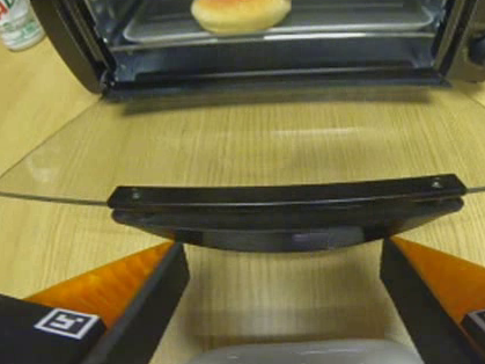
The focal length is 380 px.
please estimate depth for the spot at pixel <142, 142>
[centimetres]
29.2 centimetres
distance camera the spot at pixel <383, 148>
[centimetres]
25.5 centimetres
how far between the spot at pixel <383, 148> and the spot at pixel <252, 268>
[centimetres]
13.1 centimetres
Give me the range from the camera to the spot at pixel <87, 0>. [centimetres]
23.0 centimetres
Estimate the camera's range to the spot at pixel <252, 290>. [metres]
0.215 metres
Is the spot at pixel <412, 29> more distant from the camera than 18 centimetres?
yes
